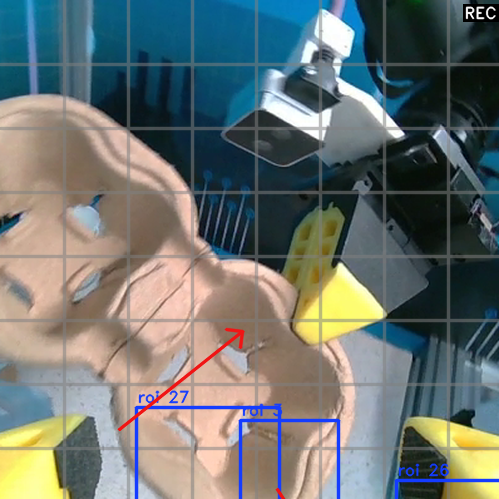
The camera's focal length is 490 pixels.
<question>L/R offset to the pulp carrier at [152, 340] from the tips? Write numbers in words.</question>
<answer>left thirty-six millimetres</answer>
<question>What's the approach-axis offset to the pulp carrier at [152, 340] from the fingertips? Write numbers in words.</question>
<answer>eighty-five millimetres</answer>
